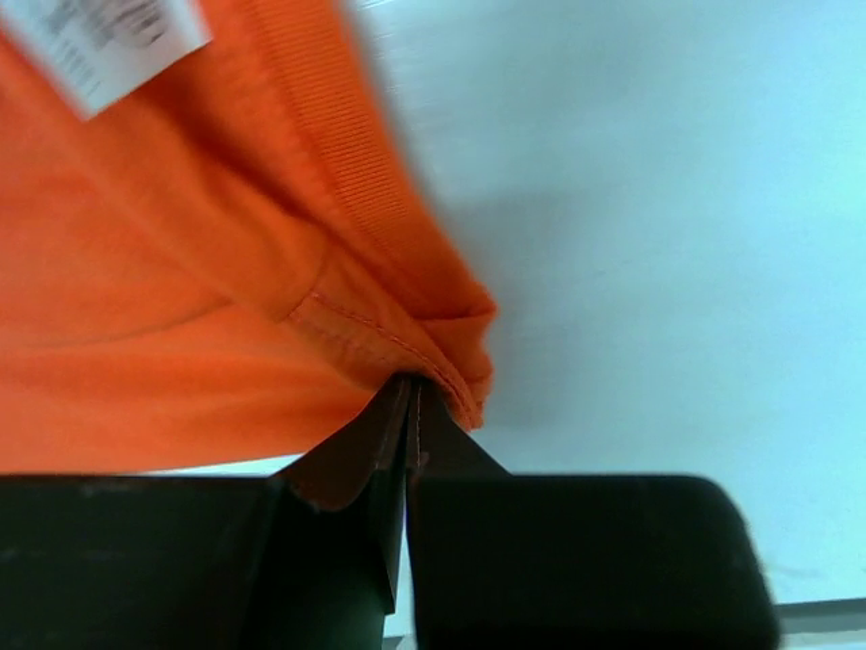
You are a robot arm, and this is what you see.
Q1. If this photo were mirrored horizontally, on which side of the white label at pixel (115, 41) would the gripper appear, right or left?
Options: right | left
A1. left

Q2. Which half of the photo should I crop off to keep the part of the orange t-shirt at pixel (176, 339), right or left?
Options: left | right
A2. right

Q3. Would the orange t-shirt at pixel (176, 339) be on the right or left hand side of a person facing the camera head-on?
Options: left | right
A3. right

